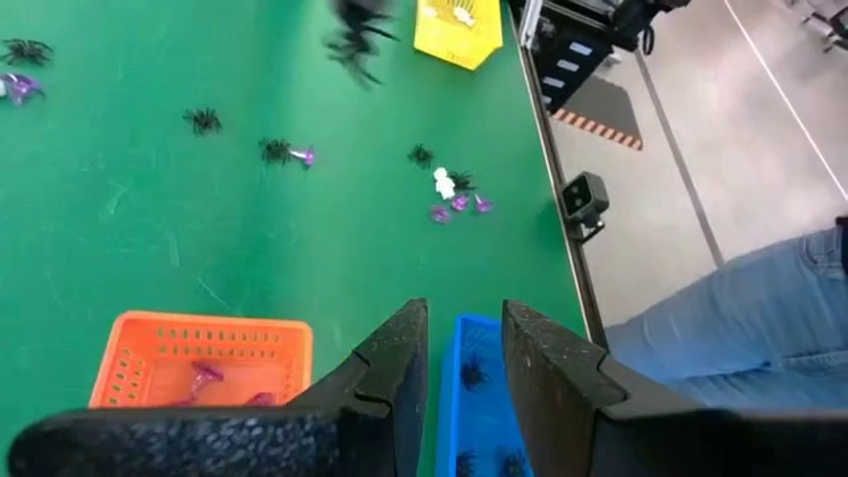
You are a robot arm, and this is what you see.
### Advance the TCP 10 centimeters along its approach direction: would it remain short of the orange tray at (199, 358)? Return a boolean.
true

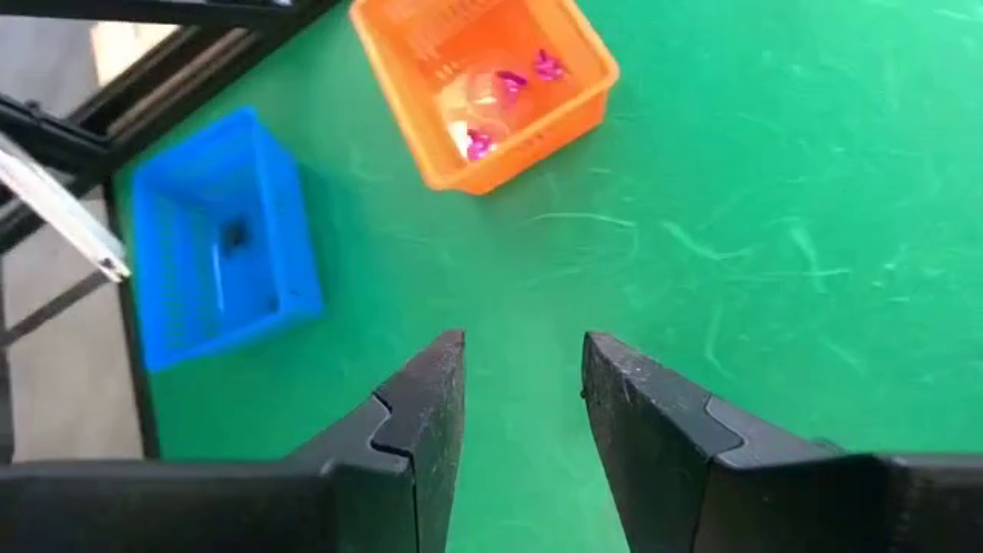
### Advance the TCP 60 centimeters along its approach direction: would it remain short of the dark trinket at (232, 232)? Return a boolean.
false

